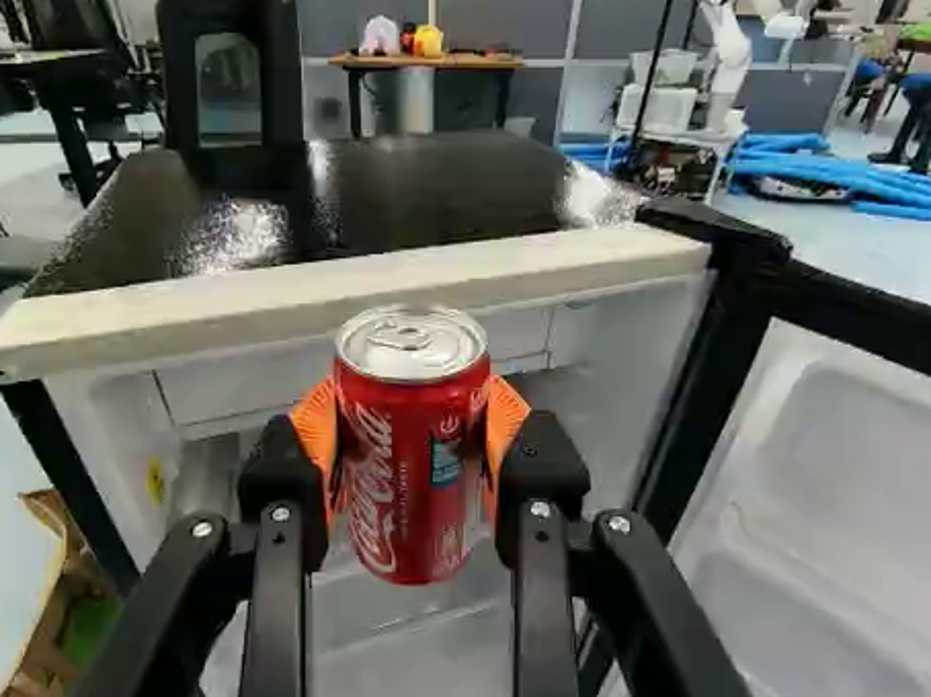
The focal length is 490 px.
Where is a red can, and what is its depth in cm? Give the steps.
Position in the image: (398, 493)
Edges: (412, 308), (412, 583)
Span in pixels = 583 - 308 = 275 px
Real span ≈ 11.3 cm
Distance = focal length × real span / span in pixels = 490 × 11.3 / 275 = 20.1 cm
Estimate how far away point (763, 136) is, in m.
3.052
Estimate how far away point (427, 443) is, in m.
0.174
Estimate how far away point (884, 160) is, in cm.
317.7
